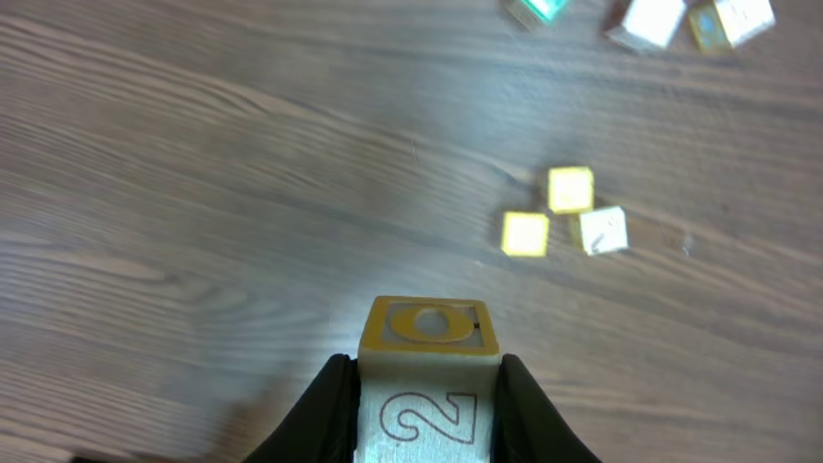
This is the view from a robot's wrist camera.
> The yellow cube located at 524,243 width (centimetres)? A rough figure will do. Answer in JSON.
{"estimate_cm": 3}
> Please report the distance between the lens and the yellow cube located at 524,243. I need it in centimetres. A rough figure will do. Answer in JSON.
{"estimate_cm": 31}
